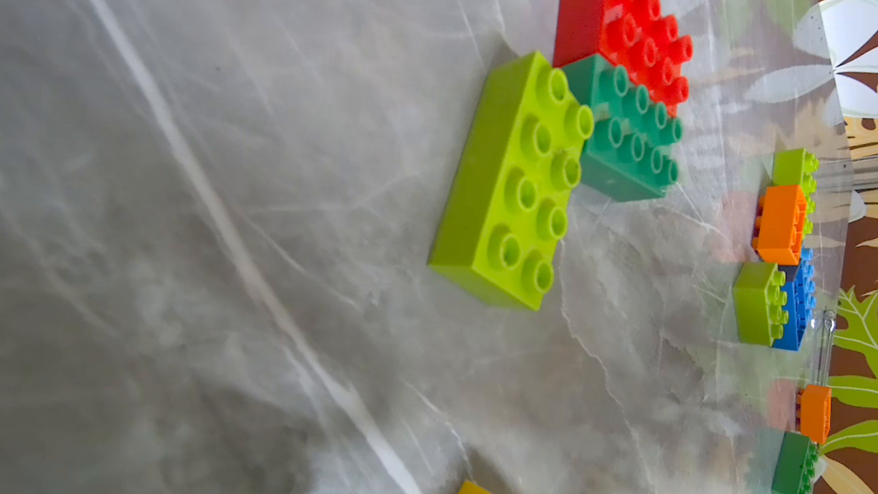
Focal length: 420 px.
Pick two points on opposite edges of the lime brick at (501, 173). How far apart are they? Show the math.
Actual size ≈ 3.6 cm
Edges: (460, 161), (569, 195)
Size in pixels = √((569 - 460)² + (195 - 161)²) = 114 px
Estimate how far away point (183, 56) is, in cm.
8.2
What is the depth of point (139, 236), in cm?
7.9
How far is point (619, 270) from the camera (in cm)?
19.5
